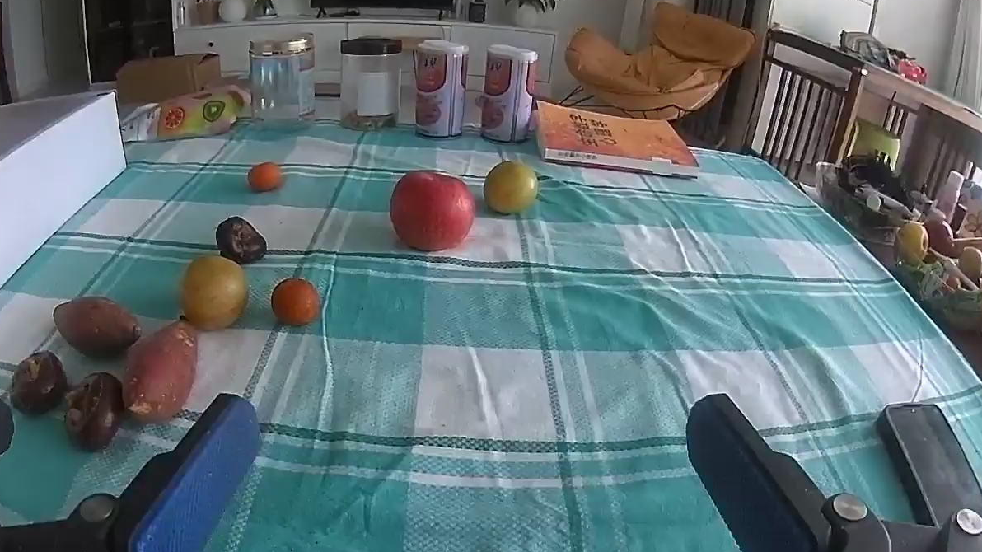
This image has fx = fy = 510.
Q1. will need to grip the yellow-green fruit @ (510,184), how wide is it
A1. 4.8cm

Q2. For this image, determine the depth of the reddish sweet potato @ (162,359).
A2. 22.9cm

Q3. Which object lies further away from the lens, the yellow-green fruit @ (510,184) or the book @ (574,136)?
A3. the book

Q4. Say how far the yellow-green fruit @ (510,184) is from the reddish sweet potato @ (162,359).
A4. 32.4cm

